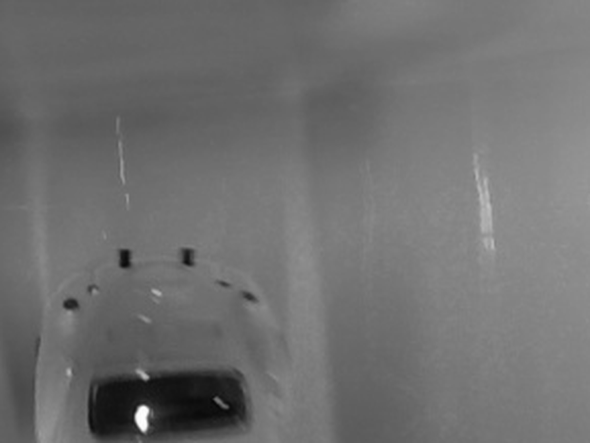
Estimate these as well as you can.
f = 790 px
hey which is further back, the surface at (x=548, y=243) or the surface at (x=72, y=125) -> The surface at (x=548, y=243).
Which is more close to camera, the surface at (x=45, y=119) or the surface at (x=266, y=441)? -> The surface at (x=266, y=441).
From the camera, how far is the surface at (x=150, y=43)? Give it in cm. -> 12.0 centimeters.
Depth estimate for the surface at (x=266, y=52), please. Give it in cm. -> 13.9 centimeters.
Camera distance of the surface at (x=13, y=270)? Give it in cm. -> 16.8 centimeters.
